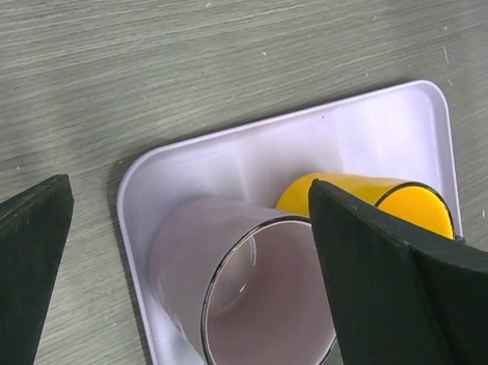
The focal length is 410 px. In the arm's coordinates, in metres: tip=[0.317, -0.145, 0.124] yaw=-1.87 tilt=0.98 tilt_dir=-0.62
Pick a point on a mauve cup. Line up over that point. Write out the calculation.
Mauve cup: at (235, 273)
Spot straight below the gripper: (114, 171)
Gap right in the picture ≈ 0.081 m
Gap up in the picture ≈ -0.069 m
Picture right, in the arm's axes = (cos(yaw), sin(yaw)) = (cos(-1.87), sin(-1.87)) = (-0.295, -0.956)
Picture up, in the arm's axes = (-sin(yaw), cos(yaw)) = (0.956, -0.295)
Move = gap right × picture right + gap up × picture up = 0.081 × (-0.295, -0.956) + (-0.069) × (0.956, -0.295) = (-0.090, -0.057) m
Goal = tip + move = (0.317, -0.145) + (-0.090, -0.057) = (0.227, -0.202) m
Length of the move = √((-0.090)² + (-0.057)²) = 0.107 m
Lined up before the move (within 0.02 m)? 0.107 ≥ 0.02, so no
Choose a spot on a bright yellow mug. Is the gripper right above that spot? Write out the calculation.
Bright yellow mug: at (413, 201)
Spot straight below the gripper: (114, 171)
Gap right in the picture ≈ 0.165 m
Gap up in the picture ≈ -0.017 m
Picture right, in the arm's axes = (cos(yaw), sin(yaw)) = (cos(-1.87), sin(-1.87)) = (-0.295, -0.956)
Picture up, in the arm's axes = (-sin(yaw), cos(yaw)) = (0.956, -0.295)
Move = gap right × picture right + gap up × picture up = 0.165 × (-0.295, -0.956) + (-0.017) × (0.956, -0.295) = (-0.065, -0.153) m
Goal = tip + move = (0.317, -0.145) + (-0.065, -0.153) = (0.252, -0.298) m
Length of the move = √((-0.065)² + (-0.153)²) = 0.166 m
Lined up (within 0.02 m)? 0.166 ≥ 0.02, so no
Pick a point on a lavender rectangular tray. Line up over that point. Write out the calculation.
Lavender rectangular tray: at (387, 133)
Spot straight below the gripper: (114, 171)
Gap right in the picture ≈ 0.233 m
Gap up in the picture ≈ 0.030 m
Picture right, in the arm's axes = (cos(yaw), sin(yaw)) = (cos(-1.87), sin(-1.87)) = (-0.295, -0.956)
Picture up, in the arm's axes = (-sin(yaw), cos(yaw)) = (0.956, -0.295)
Move = gap right × picture right + gap up × picture up = 0.233 × (-0.295, -0.956) + 0.030 × (0.956, -0.295) = (-0.040, -0.232) m
Goal = tip + move = (0.317, -0.145) + (-0.040, -0.232) = (0.277, -0.377) m
Length of the move = √((-0.040)² + (-0.232)²) = 0.235 m
Lined up before the move (within 0.02 m)? 0.235 ≥ 0.02, so no
